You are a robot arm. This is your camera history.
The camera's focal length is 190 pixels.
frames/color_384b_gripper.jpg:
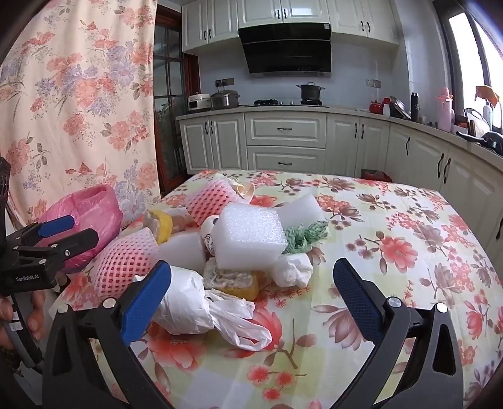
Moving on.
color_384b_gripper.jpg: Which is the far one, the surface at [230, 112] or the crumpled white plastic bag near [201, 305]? the surface at [230, 112]
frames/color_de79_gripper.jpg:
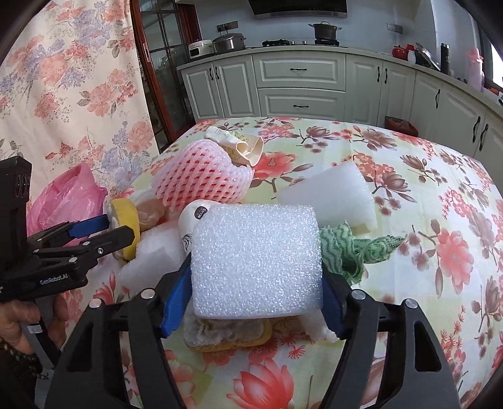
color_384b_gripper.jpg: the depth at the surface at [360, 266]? 0.235 meters
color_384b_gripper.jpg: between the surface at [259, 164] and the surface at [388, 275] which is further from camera the surface at [259, 164]
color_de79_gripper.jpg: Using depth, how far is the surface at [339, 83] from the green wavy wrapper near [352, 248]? 1.561 meters
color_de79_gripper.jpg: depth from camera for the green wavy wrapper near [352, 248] 0.113 meters
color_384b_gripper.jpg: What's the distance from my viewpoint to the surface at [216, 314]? 0.156 meters
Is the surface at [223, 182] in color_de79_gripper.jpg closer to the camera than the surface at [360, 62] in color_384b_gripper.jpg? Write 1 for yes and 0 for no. 1
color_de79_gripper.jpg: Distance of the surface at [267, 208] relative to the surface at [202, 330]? 0.098 meters
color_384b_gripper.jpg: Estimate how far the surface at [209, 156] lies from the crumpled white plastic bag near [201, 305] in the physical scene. 1.978 meters
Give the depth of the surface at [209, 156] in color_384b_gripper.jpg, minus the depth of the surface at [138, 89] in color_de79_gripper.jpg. 1.461 meters
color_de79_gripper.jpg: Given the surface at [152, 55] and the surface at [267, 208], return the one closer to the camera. the surface at [267, 208]
